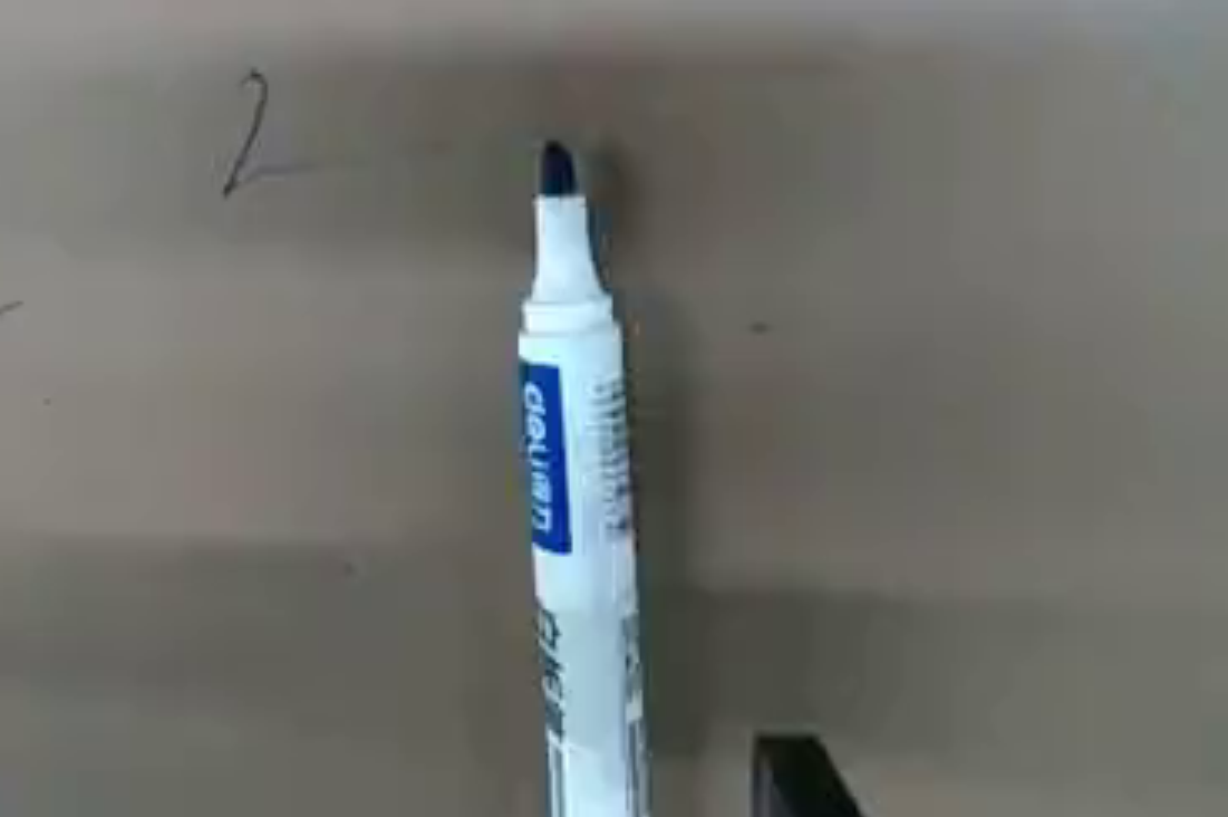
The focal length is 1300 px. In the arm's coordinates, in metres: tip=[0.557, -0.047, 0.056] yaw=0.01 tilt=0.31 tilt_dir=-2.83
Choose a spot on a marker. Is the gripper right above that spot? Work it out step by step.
Marker: at (587, 657)
Where the gripper would land: (499, 573)
Offset right in the image ≈ 0.019 m
Offset up in the image ≈ 0.001 m
Image right, in the arm's axes = (cos(yaw), sin(yaw)) = (cos(0.01), sin(0.01)) = (1.000, 0.010)
Image up, in the arm's axes = (-sin(yaw), cos(yaw)) = (-0.010, 1.000)
Move = offset right × image right + offset up × image up = 0.019 × (1.000, 0.010) + 0.001 × (-0.010, 1.000) = (0.019, 0.001) m
Goal = tip + move = (0.557, -0.047) + (0.019, 0.001) = (0.576, -0.046) m
Length of the move = √(0.019² + 0.001²) = 0.019 m
Lined up (within 0.02 m)? 0.019 < 0.02, so yes
